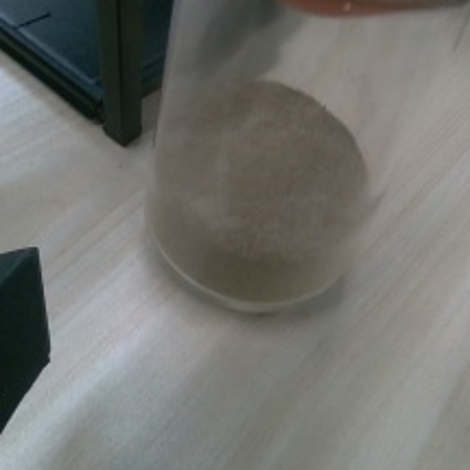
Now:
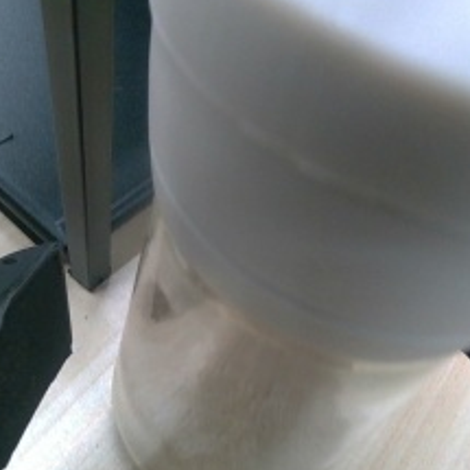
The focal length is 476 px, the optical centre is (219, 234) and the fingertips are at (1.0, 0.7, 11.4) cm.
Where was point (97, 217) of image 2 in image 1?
[130, 77]
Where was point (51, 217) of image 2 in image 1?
[87, 78]
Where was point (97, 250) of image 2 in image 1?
[130, 111]
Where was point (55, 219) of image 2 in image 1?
[92, 78]
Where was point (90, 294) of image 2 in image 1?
[123, 148]
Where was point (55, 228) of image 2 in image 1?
[91, 87]
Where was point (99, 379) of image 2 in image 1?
[132, 214]
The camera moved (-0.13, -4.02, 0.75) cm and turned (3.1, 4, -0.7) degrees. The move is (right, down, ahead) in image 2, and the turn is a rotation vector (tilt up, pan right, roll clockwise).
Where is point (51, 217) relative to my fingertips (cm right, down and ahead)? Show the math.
In image 1: (87, 78)
Lens distortion: small
Without the rotation = (87, 78) rotated by (-3.1, -4, 0.7) degrees = (55, 101)
Parallax in y = 101 − 217 = -116 px
Pixels from centre = 101 − 234 = -133 px
Depth = (focal length × move down − pixels from centre × move ahead) / parallax = (476 × (-4.02) − (-133) × 0.75) / (-116) = (-1913.52 − (-99.75)) / (-116) = -1813.77 / (-116) = 15.6 cm
Right of the camera = (x − centre x) × depth / focal length = (51 − 219) × 15.6 / 476 = -5.5 cm
Down from the camera = (y − centre y) × depth / focal length = (217 − 234) × 15.6 / 476 = -0.6 cm
Offset = (right, down, depth) − fingertips = (-5.5, -0.6, 15.6) − (1.0, 0.7, 11.4) = (-6.5, -1.3, 4.2) cm
Would the fingertips close on that exact spot? no
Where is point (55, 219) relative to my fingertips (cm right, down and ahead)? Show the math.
In image 1: (92, 78)
Lens distortion: small
Without the rotation = (92, 78) rotated by (-3.1, -4, 0.7) degrees = (60, 101)
Parallax in y = 101 − 219 = -118 px
Pixels from centre = 101 − 234 = -133 px
Depth = (focal length × move down − pixels from centre × move ahead) / parallax = (476 × (-4.02) − (-133) × 0.75) / (-118) = (-1913.52 − (-99.75)) / (-118) = -1813.77 / (-118) = 15.4 cm
Right of the camera = (x − centre x) × depth / focal length = (55 − 219) × 15.4 / 476 = -5.3 cm
Down from the camera = (y − centre y) × depth / focal length = (219 − 234) × 15.4 / 476 = -0.5 cm
Offset = (right, down, depth) − fingertips = (-5.3, -0.5, 15.4) − (1.0, 0.7, 11.4) = (-6.3, -1.2, 4.0) cm
Would the fingertips close on that exact spot? no
